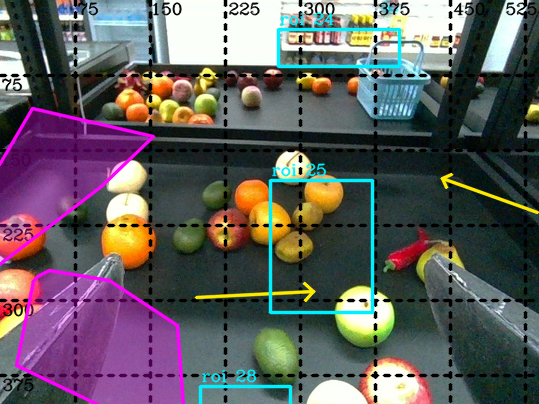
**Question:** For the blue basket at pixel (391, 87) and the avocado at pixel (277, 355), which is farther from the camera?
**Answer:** the blue basket

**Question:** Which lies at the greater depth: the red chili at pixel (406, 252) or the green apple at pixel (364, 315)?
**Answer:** the red chili

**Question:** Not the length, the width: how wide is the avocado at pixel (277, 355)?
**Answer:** 5.7 centimetres

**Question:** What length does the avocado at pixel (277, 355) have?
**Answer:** 8.1 centimetres

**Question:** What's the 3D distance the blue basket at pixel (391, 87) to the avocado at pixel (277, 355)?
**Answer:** 112.6 centimetres

